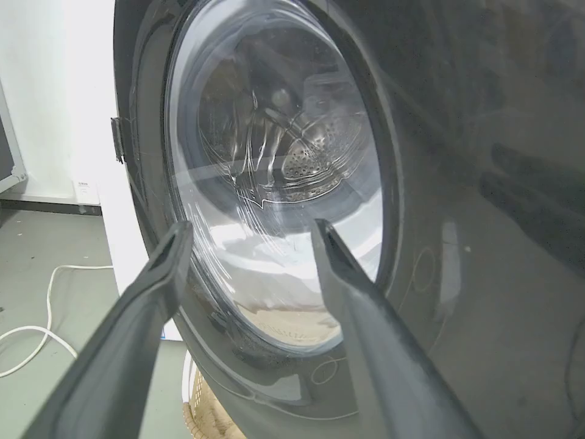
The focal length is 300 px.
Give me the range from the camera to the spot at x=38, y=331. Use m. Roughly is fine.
0.62 m.
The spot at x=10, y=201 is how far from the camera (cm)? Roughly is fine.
103 cm.
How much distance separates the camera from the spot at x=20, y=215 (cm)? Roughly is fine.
103 cm.
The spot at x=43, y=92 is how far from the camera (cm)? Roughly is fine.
85 cm.
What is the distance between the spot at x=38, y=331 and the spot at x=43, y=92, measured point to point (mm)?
751 mm.
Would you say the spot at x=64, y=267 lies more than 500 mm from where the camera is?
Yep.
